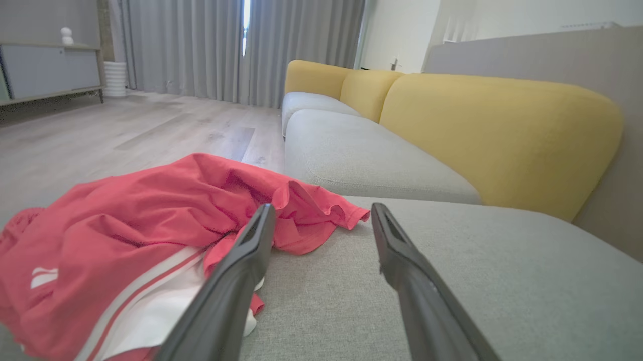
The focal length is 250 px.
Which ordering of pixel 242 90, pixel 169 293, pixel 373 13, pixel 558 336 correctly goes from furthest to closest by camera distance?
pixel 242 90 → pixel 373 13 → pixel 558 336 → pixel 169 293

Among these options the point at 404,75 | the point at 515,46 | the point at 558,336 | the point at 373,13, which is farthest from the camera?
the point at 373,13

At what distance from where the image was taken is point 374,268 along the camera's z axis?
277 mm

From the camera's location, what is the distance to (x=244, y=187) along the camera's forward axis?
27.0 centimetres

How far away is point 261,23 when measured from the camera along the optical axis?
10.032ft

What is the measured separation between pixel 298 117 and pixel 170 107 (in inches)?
76.37

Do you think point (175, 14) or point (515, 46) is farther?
point (175, 14)

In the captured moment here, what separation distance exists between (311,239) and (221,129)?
208.6 cm

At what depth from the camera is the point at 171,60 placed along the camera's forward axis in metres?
3.083

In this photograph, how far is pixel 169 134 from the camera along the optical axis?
5.752 ft

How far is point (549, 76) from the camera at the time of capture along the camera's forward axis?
35.76 inches

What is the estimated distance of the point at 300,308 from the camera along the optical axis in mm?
219

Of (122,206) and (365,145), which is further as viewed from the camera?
(365,145)

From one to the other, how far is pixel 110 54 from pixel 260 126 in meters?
1.754

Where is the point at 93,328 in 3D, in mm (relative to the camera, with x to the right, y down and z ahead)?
(-136, 82, 139)

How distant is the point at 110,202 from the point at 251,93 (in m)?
3.572

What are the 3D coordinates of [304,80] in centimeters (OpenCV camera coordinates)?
(-18.2, -119.8, 262.8)

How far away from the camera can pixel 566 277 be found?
325 mm

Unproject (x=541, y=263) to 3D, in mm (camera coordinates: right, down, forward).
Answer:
(318, 105, 344)

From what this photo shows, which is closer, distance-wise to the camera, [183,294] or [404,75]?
[183,294]

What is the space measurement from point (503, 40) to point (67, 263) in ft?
5.273

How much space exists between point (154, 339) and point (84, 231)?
3.48 inches

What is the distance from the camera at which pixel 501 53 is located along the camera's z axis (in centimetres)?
113.7
